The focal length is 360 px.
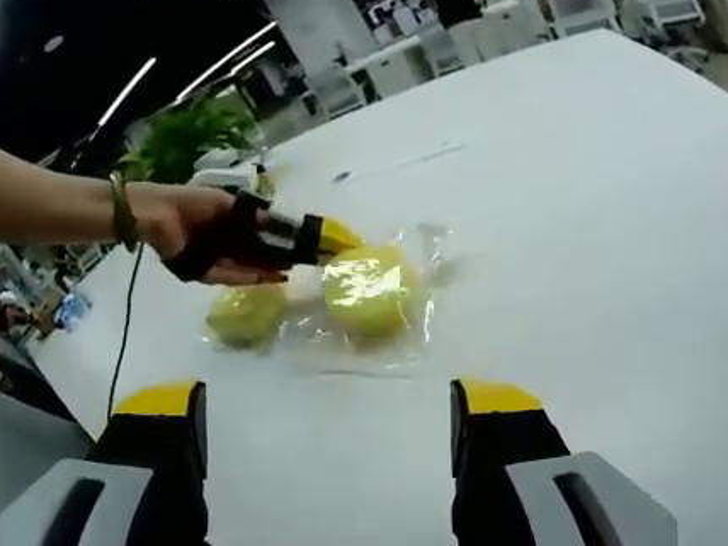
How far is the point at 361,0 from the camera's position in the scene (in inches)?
175.01

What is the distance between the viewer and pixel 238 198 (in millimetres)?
313

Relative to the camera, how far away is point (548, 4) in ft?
5.858

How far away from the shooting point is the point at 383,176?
1.935 ft

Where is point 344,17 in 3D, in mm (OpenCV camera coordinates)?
(-213, -3865, 4470)

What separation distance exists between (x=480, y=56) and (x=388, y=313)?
2854 millimetres

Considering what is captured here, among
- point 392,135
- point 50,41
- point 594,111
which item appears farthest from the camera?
point 50,41

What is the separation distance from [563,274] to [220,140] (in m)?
0.884

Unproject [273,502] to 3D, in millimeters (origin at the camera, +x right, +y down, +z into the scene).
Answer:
(-61, 172, 220)

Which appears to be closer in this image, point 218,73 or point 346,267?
point 346,267

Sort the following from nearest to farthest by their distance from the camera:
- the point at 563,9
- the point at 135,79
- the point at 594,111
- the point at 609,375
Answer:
the point at 609,375, the point at 594,111, the point at 563,9, the point at 135,79

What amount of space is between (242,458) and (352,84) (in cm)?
347.0

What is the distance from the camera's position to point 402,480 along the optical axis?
0.200m

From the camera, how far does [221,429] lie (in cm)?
30.2

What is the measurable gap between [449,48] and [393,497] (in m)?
3.226

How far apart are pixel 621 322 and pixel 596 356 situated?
32mm

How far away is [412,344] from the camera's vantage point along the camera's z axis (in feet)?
0.944

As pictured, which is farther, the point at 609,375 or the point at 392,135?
the point at 392,135

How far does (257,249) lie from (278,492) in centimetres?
21.5

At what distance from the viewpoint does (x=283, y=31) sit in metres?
4.473

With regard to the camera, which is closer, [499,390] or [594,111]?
[499,390]

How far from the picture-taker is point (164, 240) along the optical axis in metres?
0.275

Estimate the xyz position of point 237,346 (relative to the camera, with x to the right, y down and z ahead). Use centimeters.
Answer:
(-14.8, 9.0, 40.3)
